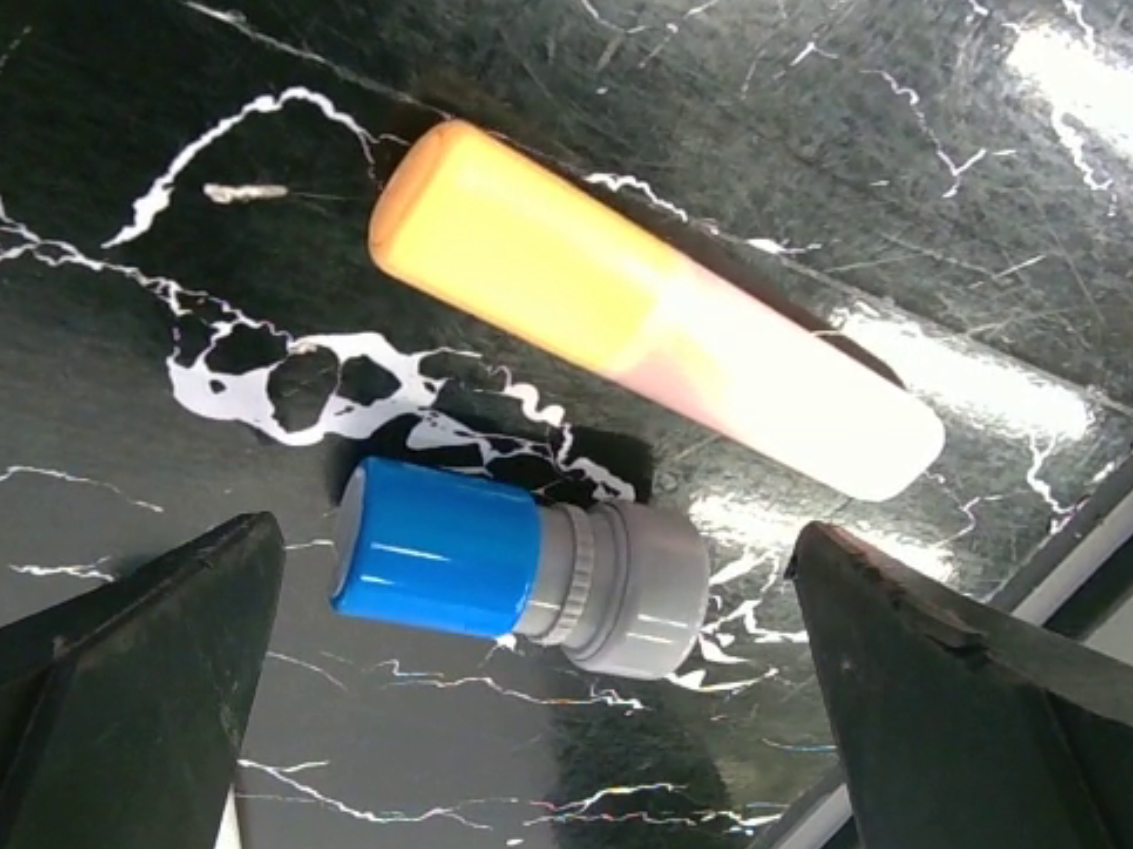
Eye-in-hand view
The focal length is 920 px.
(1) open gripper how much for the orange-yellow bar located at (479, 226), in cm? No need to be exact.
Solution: Something like 2 centimetres.
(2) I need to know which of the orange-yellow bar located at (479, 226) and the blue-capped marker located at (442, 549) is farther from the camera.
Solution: The blue-capped marker lies farther out.
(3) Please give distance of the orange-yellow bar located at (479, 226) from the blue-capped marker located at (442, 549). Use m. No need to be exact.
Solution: Roughly 0.06 metres in a straight line.
